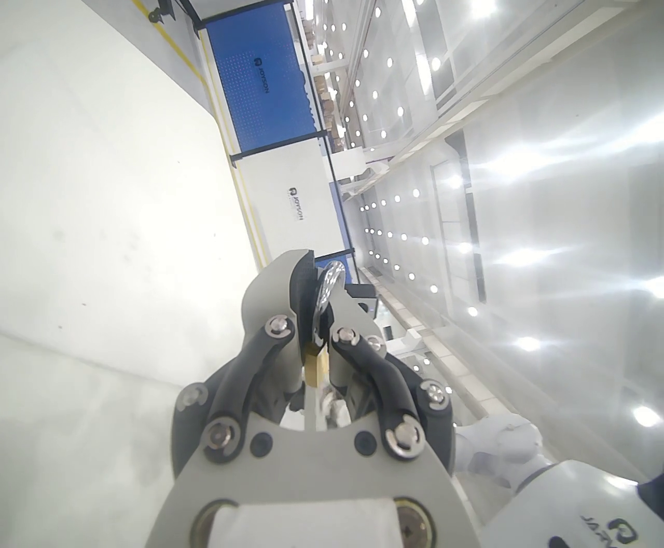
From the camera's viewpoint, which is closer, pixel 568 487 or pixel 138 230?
pixel 138 230

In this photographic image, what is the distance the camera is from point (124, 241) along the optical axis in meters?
0.234

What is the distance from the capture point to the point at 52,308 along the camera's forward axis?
15.7 cm

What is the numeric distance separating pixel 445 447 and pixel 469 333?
20.995 feet

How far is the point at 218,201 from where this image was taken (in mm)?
509

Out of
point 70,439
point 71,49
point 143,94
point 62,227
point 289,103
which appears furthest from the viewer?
point 289,103

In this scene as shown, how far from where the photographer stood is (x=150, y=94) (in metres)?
0.325

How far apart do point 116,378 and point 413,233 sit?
6.904m

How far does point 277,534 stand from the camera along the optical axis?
0.043m

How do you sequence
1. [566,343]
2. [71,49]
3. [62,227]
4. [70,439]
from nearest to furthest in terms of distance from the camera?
[70,439] < [62,227] < [71,49] < [566,343]

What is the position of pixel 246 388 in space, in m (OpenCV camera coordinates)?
(-0.022, 0.033, 0.070)

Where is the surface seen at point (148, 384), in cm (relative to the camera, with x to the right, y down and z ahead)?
(-16.7, 10.6, 22.9)

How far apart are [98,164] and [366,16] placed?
6890mm

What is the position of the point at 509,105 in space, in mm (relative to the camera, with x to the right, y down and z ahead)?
(2751, -2471, 3437)

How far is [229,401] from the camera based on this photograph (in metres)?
0.065

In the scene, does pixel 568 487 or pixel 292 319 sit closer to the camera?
pixel 292 319

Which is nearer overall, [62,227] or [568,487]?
[62,227]

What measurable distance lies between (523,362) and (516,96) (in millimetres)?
4326

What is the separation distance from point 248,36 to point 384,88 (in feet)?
12.676

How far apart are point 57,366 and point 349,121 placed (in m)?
7.923

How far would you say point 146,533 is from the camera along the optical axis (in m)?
0.182

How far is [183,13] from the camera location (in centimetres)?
226.8

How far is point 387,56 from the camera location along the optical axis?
496.8 cm
